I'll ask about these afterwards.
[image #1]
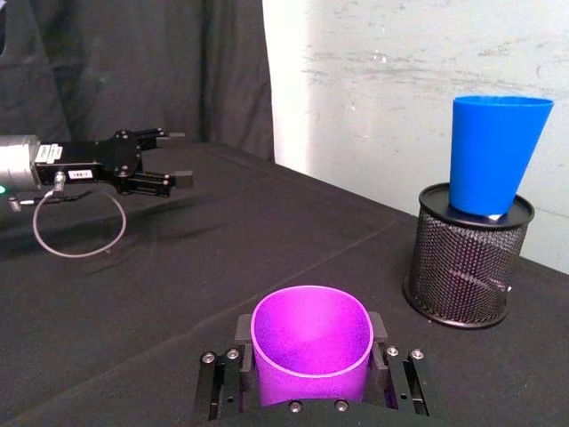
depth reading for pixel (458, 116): 10 inches
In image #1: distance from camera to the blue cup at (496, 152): 9 inches
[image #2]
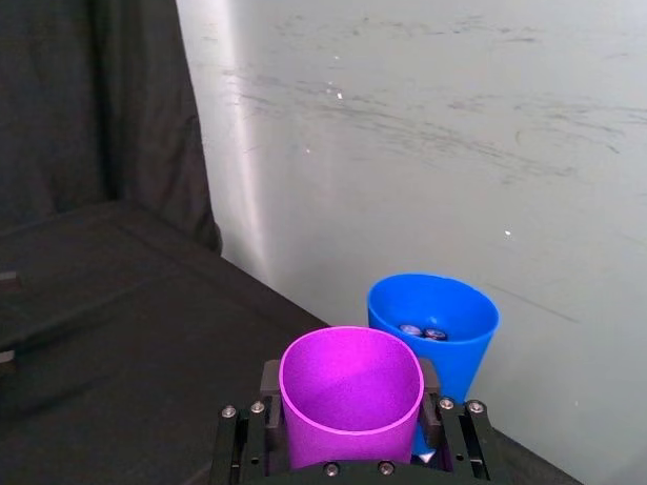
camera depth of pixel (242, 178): 40 inches
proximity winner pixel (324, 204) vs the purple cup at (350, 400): the purple cup at (350, 400)
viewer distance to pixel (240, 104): 36 inches
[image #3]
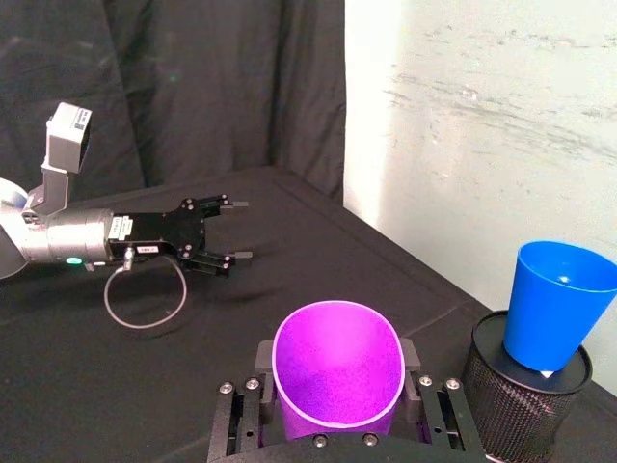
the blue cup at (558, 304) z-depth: 10 inches
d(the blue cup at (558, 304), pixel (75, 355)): 18 inches
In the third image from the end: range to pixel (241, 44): 34 inches
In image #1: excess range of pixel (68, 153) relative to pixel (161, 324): 2 inches
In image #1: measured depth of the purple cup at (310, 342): 7 inches
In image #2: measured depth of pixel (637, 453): 21 inches
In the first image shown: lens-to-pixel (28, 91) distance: 26 inches
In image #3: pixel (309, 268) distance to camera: 22 inches
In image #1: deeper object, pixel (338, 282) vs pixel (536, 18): pixel (536, 18)
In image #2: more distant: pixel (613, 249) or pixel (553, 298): pixel (553, 298)
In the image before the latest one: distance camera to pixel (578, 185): 19 inches
